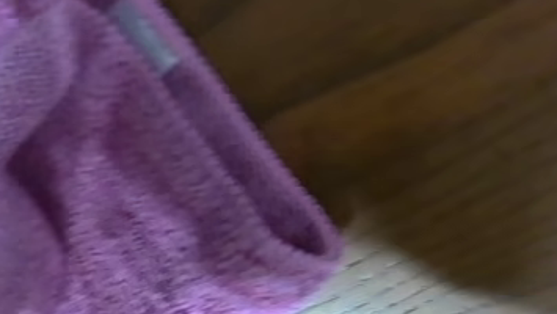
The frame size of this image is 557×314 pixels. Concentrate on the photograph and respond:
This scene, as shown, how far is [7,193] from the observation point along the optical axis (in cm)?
10.4

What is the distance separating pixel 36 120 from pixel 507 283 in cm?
10.8

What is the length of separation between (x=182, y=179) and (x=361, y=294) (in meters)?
0.05

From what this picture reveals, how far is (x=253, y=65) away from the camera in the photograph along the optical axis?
0.12 m

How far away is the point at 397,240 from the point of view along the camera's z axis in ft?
0.39

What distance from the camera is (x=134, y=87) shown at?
10.9 cm

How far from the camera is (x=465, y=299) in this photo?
0.12m

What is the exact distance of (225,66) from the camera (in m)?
0.12

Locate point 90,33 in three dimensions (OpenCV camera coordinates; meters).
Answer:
(-0.040, -0.026, 0.105)

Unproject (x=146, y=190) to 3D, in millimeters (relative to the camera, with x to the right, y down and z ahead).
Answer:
(-29, 7, 109)

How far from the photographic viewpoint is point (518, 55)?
110 millimetres

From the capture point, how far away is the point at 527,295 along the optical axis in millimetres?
115

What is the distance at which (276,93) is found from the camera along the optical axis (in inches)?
4.66

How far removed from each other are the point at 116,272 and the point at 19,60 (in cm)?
5.1

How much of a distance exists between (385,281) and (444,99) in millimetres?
42

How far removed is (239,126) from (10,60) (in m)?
0.05

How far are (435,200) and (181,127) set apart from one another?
0.188 ft

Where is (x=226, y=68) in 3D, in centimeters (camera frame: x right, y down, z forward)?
(-1.2, -2.0, 11.9)
